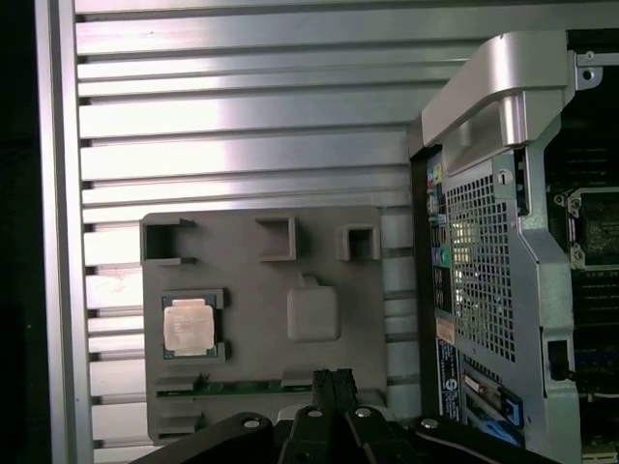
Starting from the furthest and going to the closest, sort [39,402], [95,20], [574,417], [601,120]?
[39,402] > [95,20] > [601,120] > [574,417]

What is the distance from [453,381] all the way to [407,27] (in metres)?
0.332

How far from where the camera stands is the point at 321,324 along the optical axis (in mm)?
211

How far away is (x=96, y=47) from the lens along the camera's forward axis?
1.177 feet

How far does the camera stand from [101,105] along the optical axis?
1.174ft

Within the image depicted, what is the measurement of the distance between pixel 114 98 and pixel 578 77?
364mm

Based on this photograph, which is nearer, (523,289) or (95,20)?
(523,289)

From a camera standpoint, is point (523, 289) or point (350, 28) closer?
point (523, 289)

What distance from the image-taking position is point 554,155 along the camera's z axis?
1.128 ft

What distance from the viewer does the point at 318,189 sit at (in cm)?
35.9

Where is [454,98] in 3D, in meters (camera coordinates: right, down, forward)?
(0.094, -0.089, 0.244)

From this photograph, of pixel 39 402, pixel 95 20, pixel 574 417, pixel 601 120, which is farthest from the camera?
pixel 39 402

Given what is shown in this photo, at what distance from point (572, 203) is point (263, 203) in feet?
0.915

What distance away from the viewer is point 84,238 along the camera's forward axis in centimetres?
35.4

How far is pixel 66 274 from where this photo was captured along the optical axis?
1.157 ft

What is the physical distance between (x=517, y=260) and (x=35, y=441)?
58.33 inches

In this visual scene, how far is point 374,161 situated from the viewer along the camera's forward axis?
36.1 centimetres

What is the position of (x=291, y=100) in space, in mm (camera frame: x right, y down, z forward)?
(-16, -129, 360)

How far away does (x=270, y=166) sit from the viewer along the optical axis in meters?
0.358

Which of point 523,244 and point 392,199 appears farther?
point 392,199

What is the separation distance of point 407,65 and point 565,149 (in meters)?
0.163

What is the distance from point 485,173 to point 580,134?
181mm

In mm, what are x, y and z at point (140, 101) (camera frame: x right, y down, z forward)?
(-158, -127, 358)
